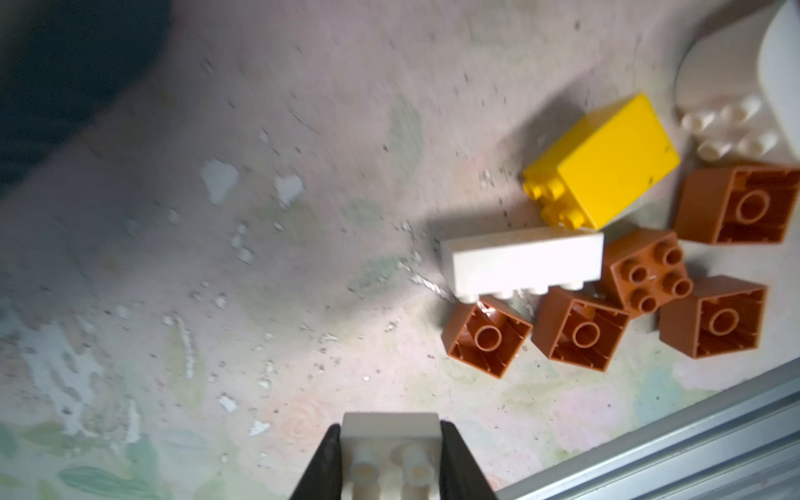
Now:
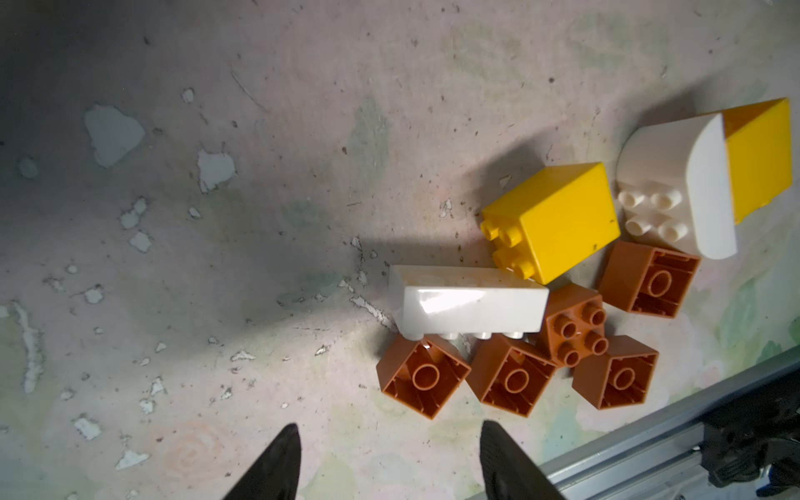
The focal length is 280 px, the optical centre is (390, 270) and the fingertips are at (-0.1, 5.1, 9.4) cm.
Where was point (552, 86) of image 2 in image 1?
[579, 31]
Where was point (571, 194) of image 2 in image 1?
[611, 132]
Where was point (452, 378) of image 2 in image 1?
[515, 337]
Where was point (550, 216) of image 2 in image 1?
[591, 159]
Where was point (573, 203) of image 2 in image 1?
[615, 140]
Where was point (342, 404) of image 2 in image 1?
[415, 374]
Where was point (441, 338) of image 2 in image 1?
[496, 299]
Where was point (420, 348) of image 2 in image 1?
[478, 311]
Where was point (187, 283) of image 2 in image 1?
[279, 282]
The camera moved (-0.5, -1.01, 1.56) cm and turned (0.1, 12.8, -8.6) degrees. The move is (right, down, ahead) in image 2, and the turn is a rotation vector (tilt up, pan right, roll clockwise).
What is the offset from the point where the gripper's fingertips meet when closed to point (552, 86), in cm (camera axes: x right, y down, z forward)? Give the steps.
Match in image 1: (579, 31)
Lens distortion: small, but non-square pixels can throw off triangulation
Depth ~ 12.8 cm
Right of the camera ~ 7.4 cm
Down from the camera ~ -7.9 cm
From the fingertips = (right, down, depth) - fingertips = (7.4, -7.9, 12.8) - (-0.1, 5.1, 9.4) = (7.5, -13.0, 3.4) cm
If I closed now, would that point be between the fingertips? no
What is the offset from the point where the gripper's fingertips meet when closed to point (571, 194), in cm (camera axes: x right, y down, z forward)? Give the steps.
Match in image 1: (611, 132)
Lens distortion: small
Without the rotation = (611, 132) rotated by (-0.1, -12.8, 8.6) degrees = (538, 177)
Shift in x = 538 - 571 = -33 px
Pixels from centre = 538 - 390 = 148 px
Depth = (focal length * move right - pixels from centre * move ahead) / shift = (280 * (-0.5) - 148 * 1.56) / (-33) = (-140 - 230.88) / (-33) = -370.88 / (-33) = 11.2 cm
Right of the camera ~ 7.3 cm
Down from the camera ~ -2.9 cm
From the fingertips = (right, down, depth) - fingertips = (7.3, -2.9, 11.2) - (-0.1, 5.1, 9.4) = (7.4, -8.0, 1.8) cm
If I closed now, would that point be between the fingertips? no
